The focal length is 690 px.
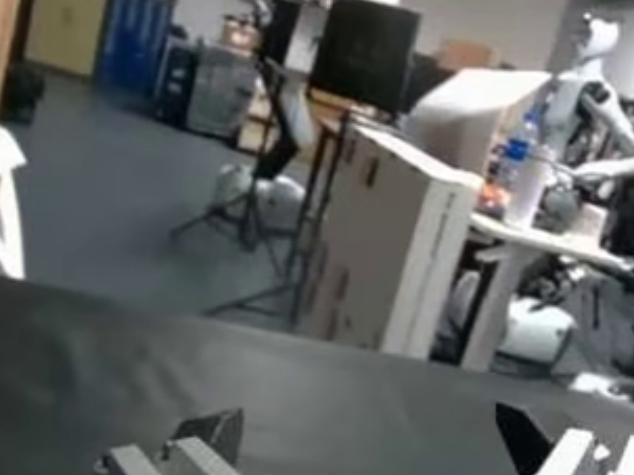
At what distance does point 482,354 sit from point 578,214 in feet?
1.368

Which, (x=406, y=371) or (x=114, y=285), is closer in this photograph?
(x=406, y=371)

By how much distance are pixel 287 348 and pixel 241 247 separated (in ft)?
9.461

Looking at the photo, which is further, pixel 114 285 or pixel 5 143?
pixel 114 285

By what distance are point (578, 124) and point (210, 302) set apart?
5.642 ft

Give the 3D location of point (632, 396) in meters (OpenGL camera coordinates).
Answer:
(1.059, -0.532, -2.236)

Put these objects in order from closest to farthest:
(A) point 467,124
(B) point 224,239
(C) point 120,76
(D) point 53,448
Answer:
(D) point 53,448 → (A) point 467,124 → (B) point 224,239 → (C) point 120,76

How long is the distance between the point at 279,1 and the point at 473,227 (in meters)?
1.837

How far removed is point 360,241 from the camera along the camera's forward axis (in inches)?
66.37

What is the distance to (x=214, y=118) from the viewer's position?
6.197 m

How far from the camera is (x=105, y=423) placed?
0.440 meters

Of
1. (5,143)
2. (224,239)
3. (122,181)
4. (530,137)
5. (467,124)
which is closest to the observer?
(5,143)

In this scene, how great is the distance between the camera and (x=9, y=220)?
1165 millimetres

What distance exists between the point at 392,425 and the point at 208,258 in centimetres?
273.0

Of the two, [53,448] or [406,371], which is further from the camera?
[406,371]

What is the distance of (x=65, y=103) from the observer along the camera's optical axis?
18.646 feet

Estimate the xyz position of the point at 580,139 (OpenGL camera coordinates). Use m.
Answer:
(1.151, 0.427, -2.956)

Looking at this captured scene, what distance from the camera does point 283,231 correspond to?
3.839 meters

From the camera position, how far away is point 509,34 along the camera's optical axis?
6.724 m

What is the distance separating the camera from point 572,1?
6561 mm

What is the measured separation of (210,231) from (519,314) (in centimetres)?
160.9

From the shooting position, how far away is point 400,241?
1.442 m

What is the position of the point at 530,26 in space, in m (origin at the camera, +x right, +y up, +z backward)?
(2.096, 2.065, -6.695)
